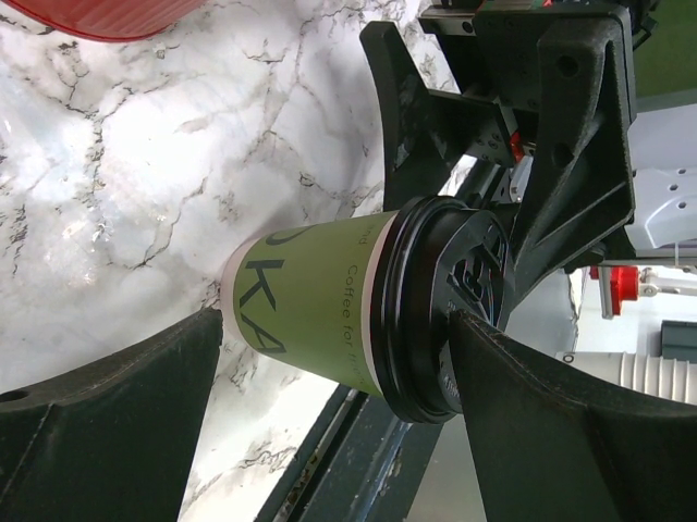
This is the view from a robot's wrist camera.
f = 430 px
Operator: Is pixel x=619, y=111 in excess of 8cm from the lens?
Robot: Yes.
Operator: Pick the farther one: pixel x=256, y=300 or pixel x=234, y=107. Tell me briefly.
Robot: Probably pixel x=234, y=107.
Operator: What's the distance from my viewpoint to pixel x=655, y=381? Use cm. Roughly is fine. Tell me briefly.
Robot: 66cm.
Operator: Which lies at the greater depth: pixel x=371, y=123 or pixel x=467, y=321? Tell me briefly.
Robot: I think pixel x=371, y=123.
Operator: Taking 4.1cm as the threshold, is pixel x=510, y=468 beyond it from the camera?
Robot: Yes.
